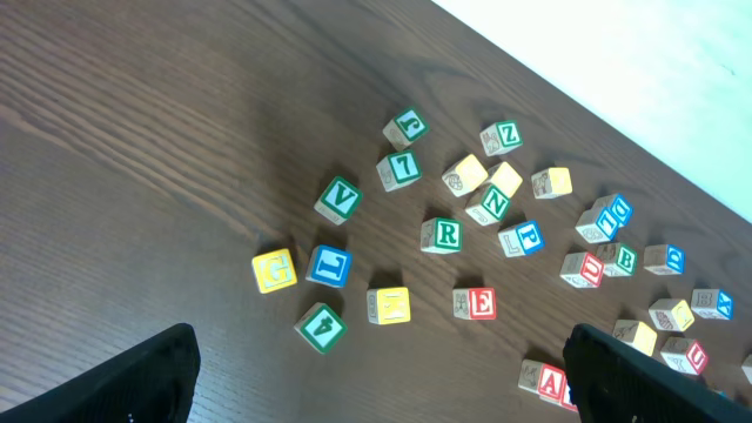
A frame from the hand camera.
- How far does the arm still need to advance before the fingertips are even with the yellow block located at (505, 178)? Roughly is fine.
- Roughly 31 cm ahead of the tips.
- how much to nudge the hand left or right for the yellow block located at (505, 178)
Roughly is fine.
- 14 cm right.
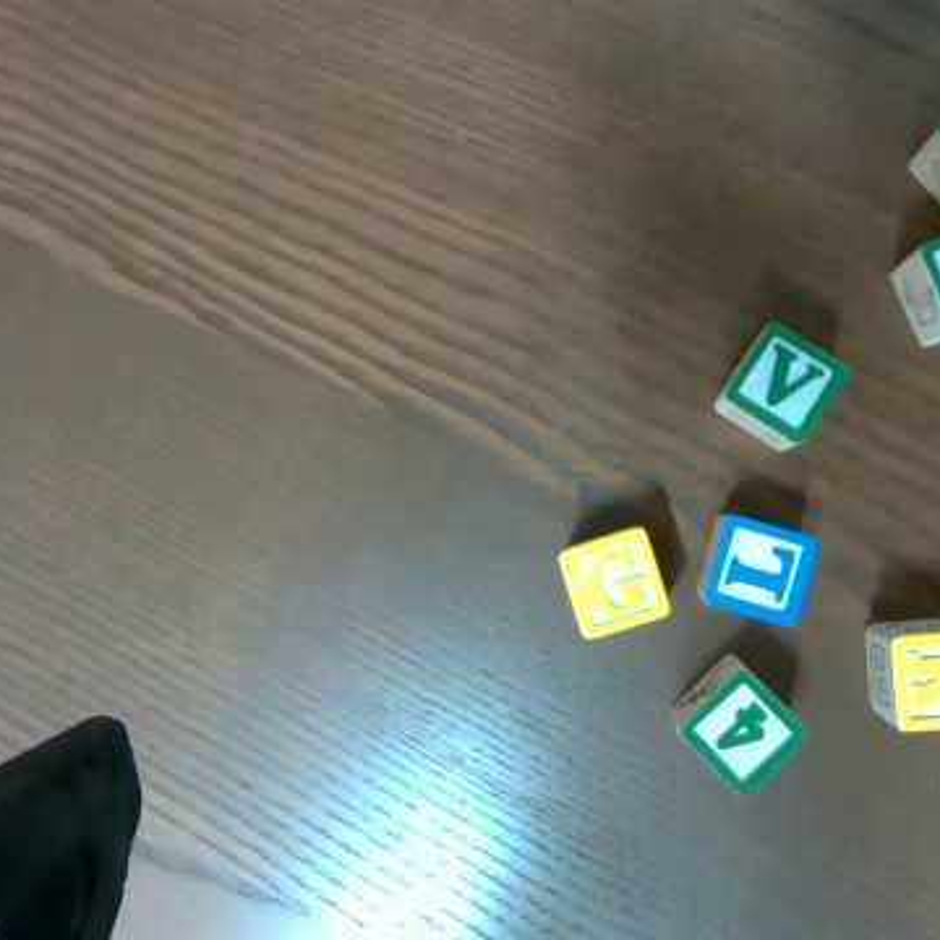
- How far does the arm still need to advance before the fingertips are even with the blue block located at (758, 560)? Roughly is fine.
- Roughly 16 cm ahead of the tips.
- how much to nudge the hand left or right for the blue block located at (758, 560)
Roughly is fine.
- 7 cm right.
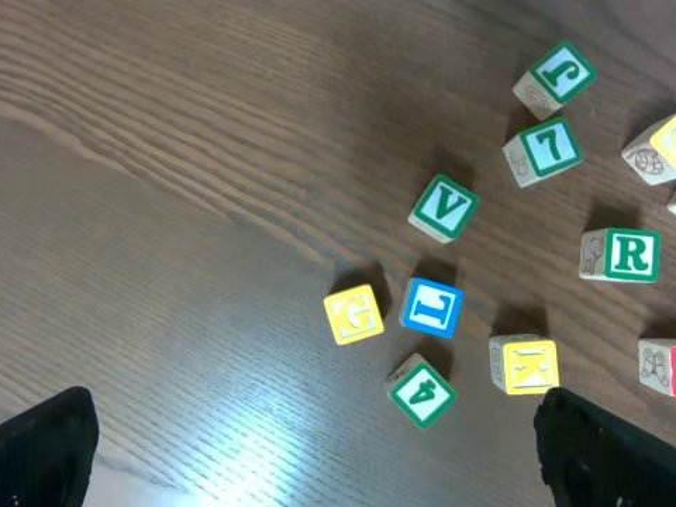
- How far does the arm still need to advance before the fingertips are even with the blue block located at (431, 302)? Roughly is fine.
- Roughly 16 cm ahead of the tips.
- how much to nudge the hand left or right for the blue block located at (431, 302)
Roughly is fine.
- 7 cm right.
